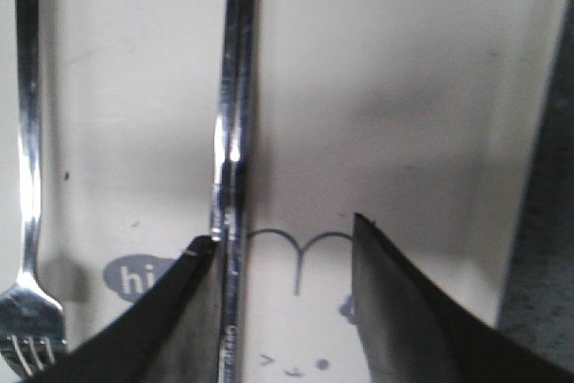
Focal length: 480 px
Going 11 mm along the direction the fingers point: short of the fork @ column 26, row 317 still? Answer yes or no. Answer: Yes.
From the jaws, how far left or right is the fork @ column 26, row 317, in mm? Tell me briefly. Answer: 82 mm to the left or so.
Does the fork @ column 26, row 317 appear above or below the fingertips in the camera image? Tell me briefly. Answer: In the camera image, the fork @ column 26, row 317 is below the fingertips.
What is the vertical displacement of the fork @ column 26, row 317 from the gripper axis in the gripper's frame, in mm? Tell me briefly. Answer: The fork @ column 26, row 317 is 35 mm down.
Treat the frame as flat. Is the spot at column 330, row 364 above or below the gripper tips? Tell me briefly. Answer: In the frame, the spot at column 330, row 364 is below the gripper tips.
